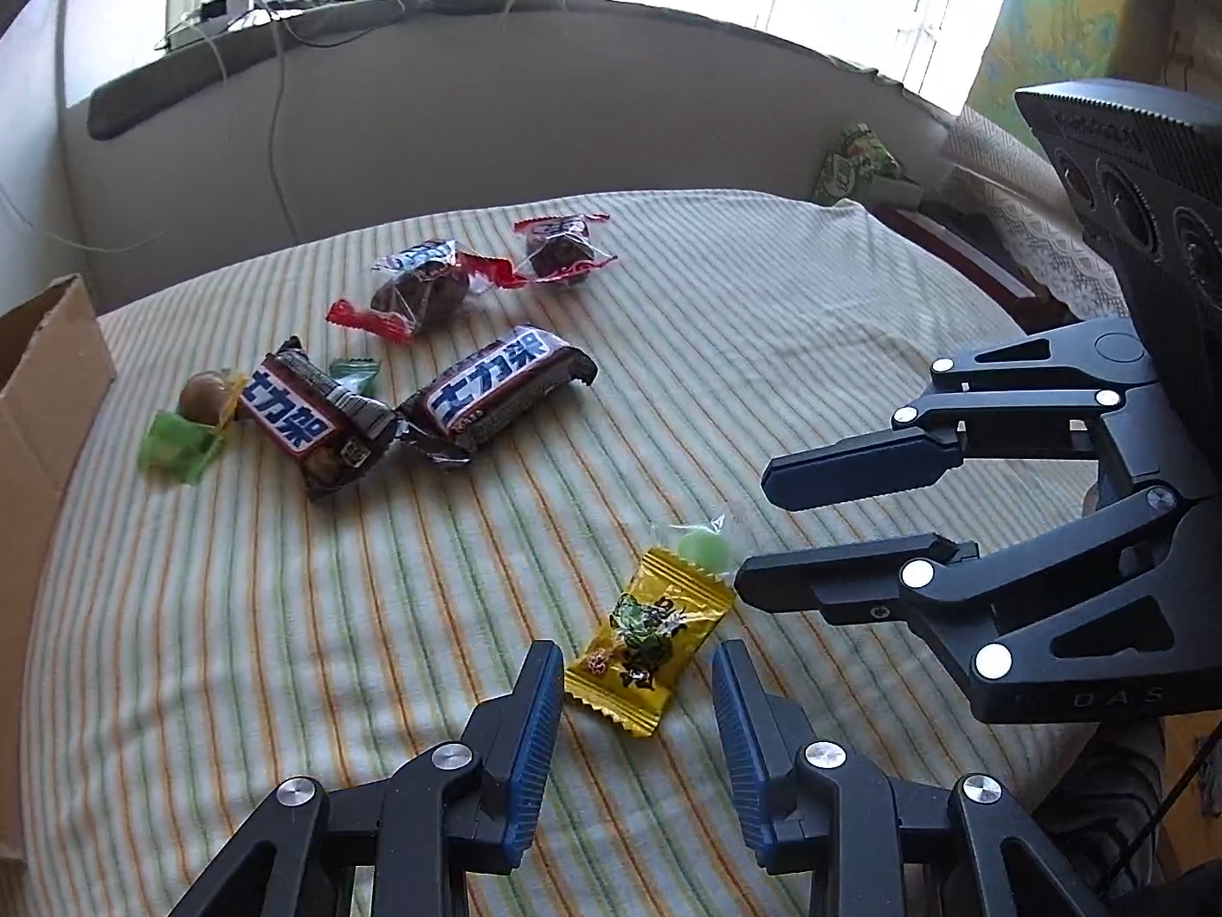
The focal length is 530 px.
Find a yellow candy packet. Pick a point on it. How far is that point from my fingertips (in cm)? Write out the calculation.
Where the fingertips would meet: at (637, 657), depth ~ 13.1 cm
Yellow candy packet: at (670, 609), depth ~ 13.5 cm
Ahead = object depth - fingertip depth = 13.5 - 13.1 = 0.4 cm
Right of the fingertips ~ 0.8 cm
Down from the fingertips ~ -1.2 cm
Total distance = sqrt(ahead**2 + right**2 + down**2) = sqrt(0.4**2 + 0.8**2 + (-1.2)**2) = 1.5 cm
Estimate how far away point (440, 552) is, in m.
0.145
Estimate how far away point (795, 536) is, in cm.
17.0
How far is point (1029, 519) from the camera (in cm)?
19.9
